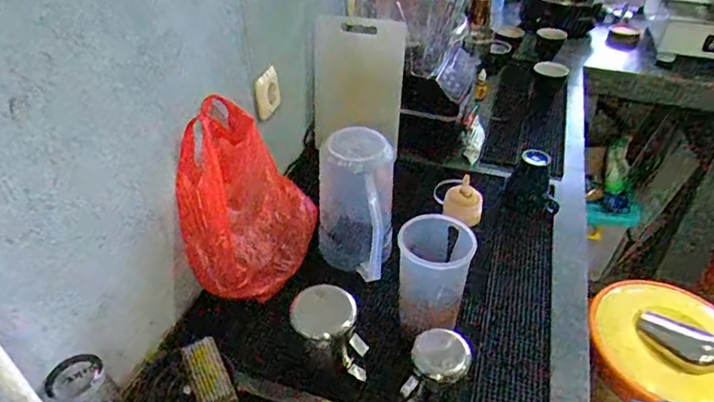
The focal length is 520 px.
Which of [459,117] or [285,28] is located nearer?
[285,28]

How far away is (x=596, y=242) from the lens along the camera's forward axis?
6.915ft

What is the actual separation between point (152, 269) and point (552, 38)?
1572 mm

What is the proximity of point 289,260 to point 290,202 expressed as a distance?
0.11 meters

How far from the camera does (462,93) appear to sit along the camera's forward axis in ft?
3.74

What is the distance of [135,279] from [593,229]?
73.96 inches

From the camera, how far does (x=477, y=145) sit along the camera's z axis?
1196 millimetres

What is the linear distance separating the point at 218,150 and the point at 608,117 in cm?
169.0

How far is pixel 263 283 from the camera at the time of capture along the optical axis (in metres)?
0.80

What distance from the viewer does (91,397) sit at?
0.58 metres

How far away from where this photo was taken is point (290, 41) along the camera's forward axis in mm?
1086

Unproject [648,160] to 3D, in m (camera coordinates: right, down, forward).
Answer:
(1.170, -0.162, 2.078)

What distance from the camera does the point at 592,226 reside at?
82.48 inches

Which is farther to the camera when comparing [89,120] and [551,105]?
[551,105]

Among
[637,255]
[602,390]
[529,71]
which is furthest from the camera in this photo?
[637,255]

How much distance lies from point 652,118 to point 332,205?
1.66 metres

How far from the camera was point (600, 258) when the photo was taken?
6.878 ft

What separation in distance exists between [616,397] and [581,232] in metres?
0.32

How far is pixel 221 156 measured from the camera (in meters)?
0.78

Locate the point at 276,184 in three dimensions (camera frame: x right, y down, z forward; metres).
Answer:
(-0.139, -0.029, 0.899)

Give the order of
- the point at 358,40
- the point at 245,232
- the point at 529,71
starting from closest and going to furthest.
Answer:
the point at 245,232 → the point at 358,40 → the point at 529,71

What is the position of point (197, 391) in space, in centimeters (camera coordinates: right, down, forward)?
(-20.9, 25.0, 68.1)

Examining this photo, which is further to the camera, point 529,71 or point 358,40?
point 529,71
